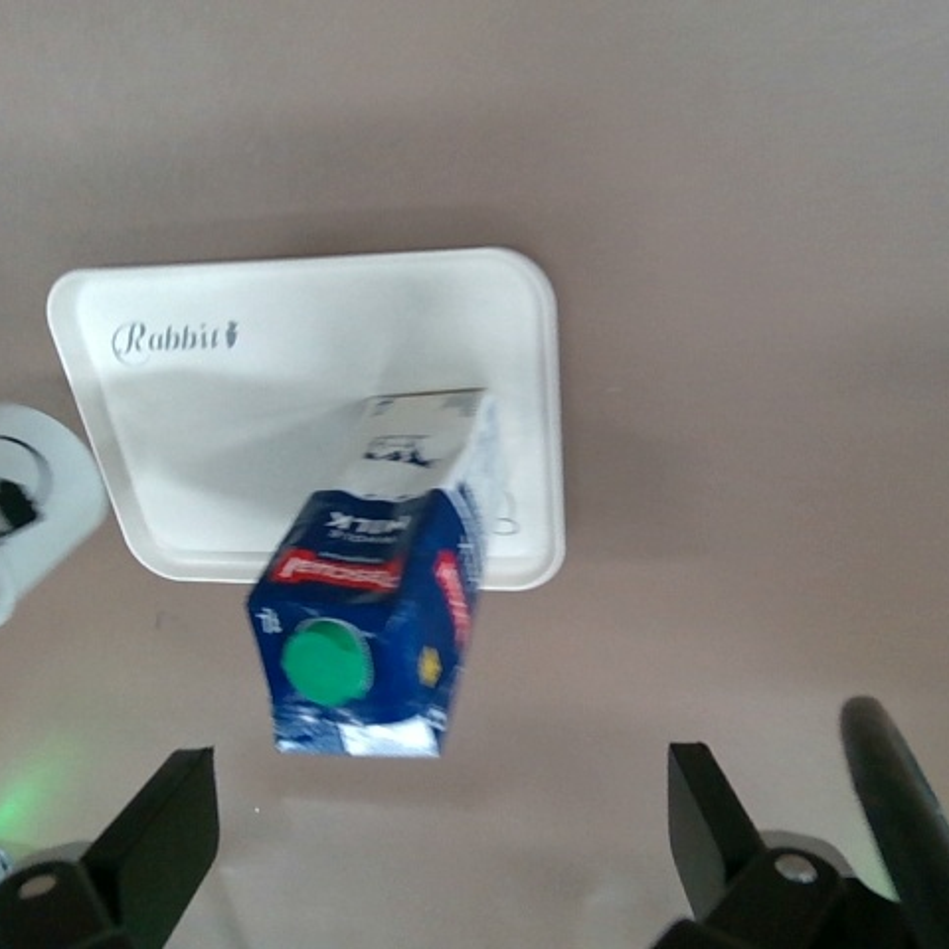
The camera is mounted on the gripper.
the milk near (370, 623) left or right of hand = left
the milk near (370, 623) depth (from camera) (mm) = 279
